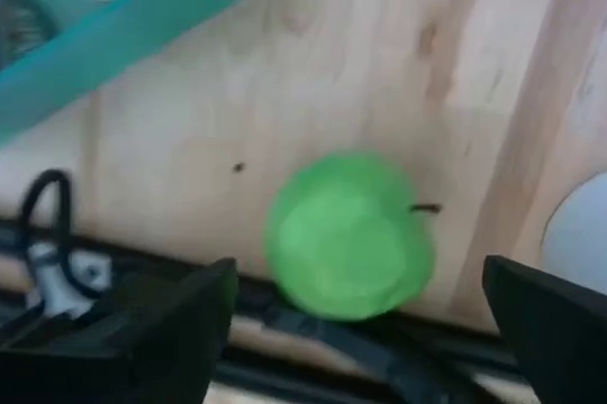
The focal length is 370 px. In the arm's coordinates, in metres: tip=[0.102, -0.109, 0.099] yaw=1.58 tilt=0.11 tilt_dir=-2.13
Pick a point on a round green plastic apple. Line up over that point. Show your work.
Round green plastic apple: pixel (350, 235)
Going straight down, the gripper lands at: (361, 224)
Offset right in the image ≈ -0.004 m
Offset up in the image ≈ -0.004 m
Image right, in the arm's axes = (cos(yaw), sin(yaw)) = (cos(1.58), sin(1.58)) = (-0.009, 1.000)
Image up, in the arm's axes = (-sin(yaw), cos(yaw)) = (-1.000, -0.009)
Move = offset right · image right + offset up · image up = -0.004 · (-0.009, 1.000) + (-0.004) · (-1.000, -0.009) = (0.004, -0.004) m
New position = tip + move = (0.102, -0.109) + (0.004, -0.004) = (0.106, -0.113) m
Distance to move = √(0.004² + (-0.004)²) = 0.006 m
Lined up to begin with (within 0.02 m)? 0.006 < 0.02, so yes
